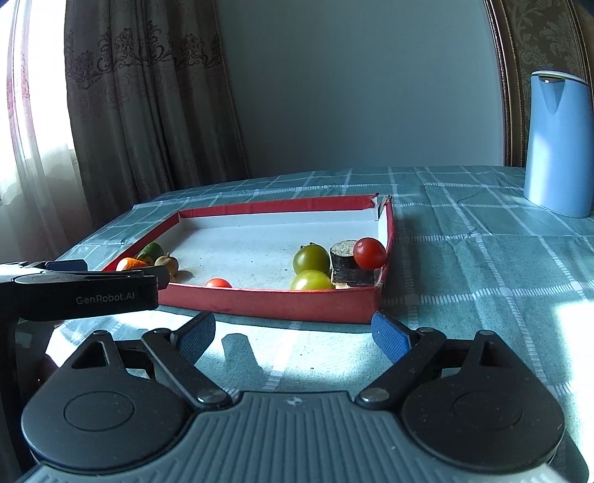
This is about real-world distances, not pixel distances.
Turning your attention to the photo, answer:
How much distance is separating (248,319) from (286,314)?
0.113ft

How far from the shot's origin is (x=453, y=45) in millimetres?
689

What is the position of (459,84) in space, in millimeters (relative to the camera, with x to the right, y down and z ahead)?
(610, -598, 757)

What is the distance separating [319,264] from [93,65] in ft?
3.72

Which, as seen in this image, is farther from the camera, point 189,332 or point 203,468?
point 189,332

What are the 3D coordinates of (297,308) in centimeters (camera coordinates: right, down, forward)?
(0.3, 4.5, 20.4)

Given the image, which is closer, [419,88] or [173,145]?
[419,88]

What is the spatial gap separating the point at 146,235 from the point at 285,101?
1.04 metres

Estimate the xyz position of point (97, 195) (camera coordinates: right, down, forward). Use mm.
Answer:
(-708, -185, 808)

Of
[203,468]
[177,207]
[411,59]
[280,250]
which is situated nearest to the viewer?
[203,468]

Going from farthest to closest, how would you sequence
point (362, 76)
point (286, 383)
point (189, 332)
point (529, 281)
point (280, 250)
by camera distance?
point (362, 76) → point (280, 250) → point (529, 281) → point (286, 383) → point (189, 332)

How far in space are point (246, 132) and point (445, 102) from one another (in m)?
0.95

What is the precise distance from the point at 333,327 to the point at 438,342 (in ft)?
0.42

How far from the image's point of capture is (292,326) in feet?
0.69

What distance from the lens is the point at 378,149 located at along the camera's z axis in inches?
41.86

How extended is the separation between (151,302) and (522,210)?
18.19 inches

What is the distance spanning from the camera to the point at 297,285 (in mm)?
210

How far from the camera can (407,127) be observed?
0.96 meters

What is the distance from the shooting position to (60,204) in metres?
0.70

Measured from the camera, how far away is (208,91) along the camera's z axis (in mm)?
1136

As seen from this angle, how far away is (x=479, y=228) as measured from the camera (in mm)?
282

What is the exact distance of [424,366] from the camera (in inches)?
2.63

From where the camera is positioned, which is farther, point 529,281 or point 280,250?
point 280,250
